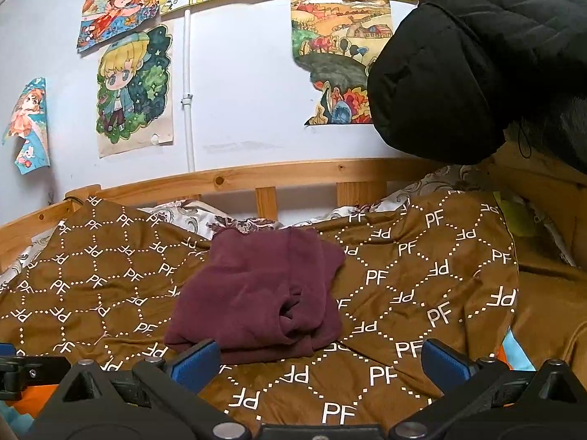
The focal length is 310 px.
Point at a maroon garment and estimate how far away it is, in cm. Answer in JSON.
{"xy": [260, 297], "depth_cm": 36.3}
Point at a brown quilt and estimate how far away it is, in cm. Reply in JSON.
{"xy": [431, 267], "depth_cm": 44.7}
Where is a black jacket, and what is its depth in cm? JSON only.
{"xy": [537, 55], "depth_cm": 23.7}
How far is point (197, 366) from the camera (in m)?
0.10
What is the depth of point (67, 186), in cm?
71.0
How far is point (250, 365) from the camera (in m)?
0.35
